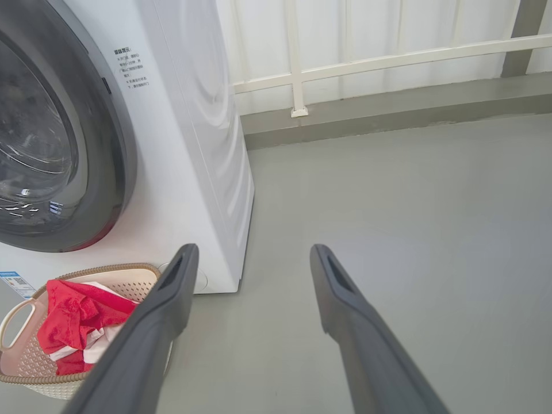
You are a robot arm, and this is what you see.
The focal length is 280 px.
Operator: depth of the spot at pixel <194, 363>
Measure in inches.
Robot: 18.7
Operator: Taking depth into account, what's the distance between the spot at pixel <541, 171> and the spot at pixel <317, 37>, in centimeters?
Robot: 74.4
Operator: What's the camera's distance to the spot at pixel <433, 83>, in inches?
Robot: 43.3
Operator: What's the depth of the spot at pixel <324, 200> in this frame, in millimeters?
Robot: 788
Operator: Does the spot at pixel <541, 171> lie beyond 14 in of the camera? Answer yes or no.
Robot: Yes
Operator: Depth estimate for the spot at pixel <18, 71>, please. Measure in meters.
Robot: 0.313
